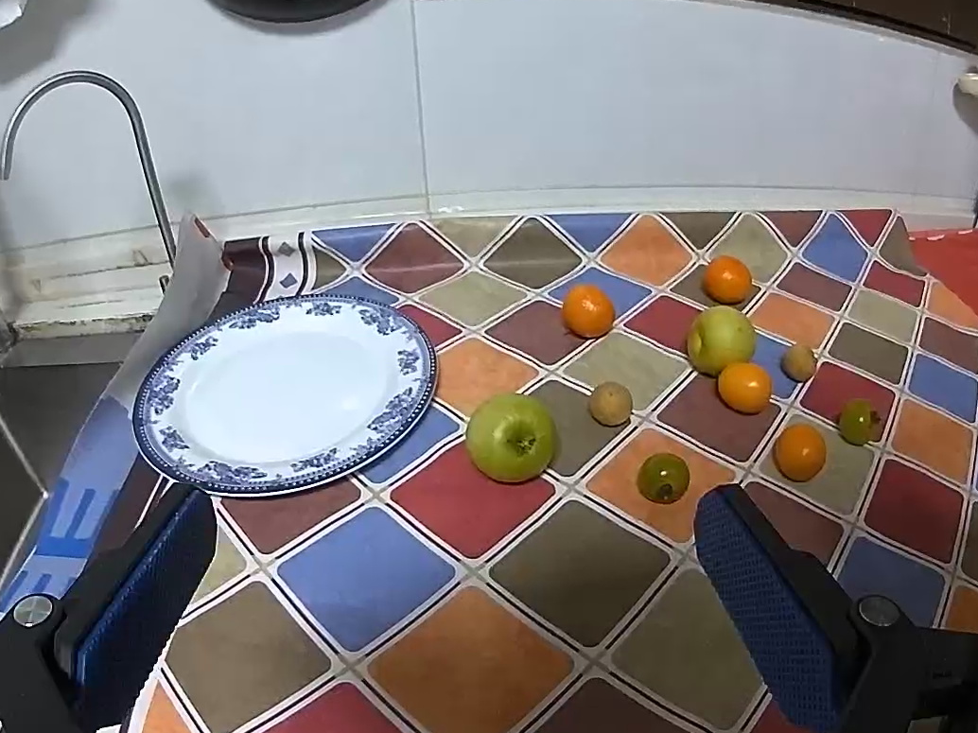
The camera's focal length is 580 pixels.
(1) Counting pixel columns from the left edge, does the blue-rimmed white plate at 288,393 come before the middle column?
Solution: Yes
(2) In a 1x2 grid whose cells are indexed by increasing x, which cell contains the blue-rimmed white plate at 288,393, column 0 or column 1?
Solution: Column 0
